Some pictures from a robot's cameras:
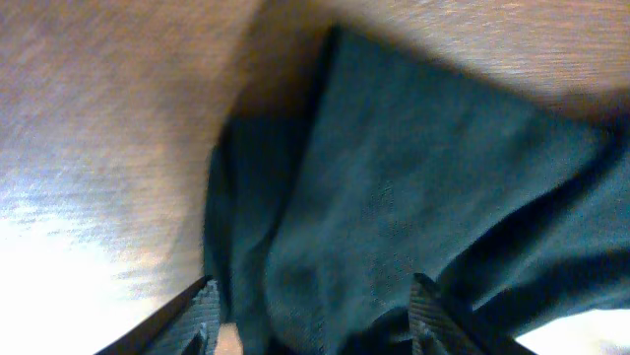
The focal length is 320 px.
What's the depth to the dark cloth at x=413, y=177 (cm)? ~13.1 centimeters
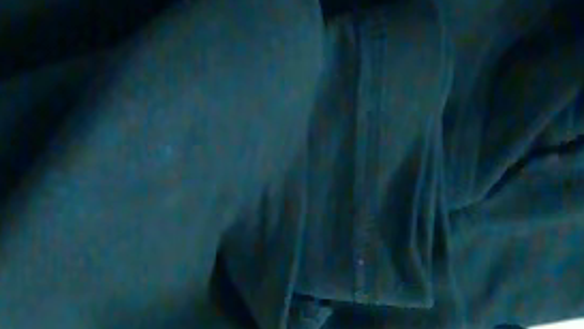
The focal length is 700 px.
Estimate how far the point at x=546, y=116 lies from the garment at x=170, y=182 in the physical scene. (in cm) ~13.8 centimeters
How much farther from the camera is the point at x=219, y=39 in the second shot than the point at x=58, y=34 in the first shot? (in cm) 9.2 centimeters
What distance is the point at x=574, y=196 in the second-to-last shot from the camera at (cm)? ~15.8 centimeters
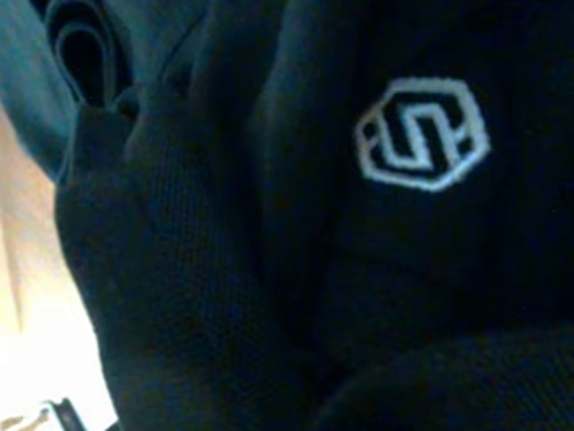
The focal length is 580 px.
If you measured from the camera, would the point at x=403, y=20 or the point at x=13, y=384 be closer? the point at x=403, y=20
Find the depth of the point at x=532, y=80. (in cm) ~8.7 centimeters
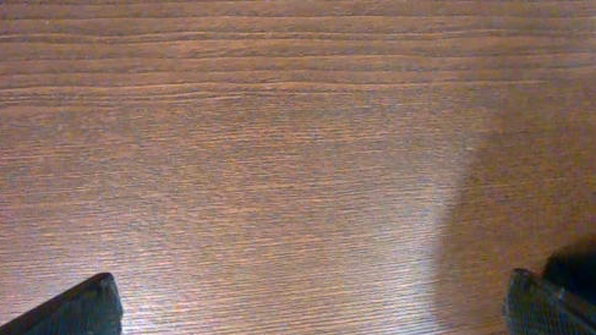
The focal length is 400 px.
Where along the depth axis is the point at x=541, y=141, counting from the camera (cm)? ~20.1 centimeters
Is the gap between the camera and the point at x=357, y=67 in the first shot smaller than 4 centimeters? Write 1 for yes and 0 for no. 0
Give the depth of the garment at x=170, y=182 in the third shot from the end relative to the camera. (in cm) ~17.5 centimeters
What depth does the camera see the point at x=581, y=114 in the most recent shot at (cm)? ~19.9 centimeters
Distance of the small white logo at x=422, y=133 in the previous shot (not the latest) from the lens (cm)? ~8.8 centimeters
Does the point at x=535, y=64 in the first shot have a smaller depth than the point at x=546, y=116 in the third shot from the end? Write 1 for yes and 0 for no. 1
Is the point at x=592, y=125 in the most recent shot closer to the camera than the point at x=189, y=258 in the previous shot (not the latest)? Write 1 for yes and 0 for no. 0
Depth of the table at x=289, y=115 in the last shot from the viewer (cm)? ~19.2 centimeters
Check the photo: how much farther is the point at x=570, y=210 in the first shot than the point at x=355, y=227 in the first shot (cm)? ~2.7 centimeters
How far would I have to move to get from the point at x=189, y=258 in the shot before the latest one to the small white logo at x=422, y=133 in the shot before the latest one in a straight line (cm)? ~4.3 centimeters
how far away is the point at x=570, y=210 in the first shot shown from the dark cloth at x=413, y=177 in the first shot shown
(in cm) ~9.4 centimeters
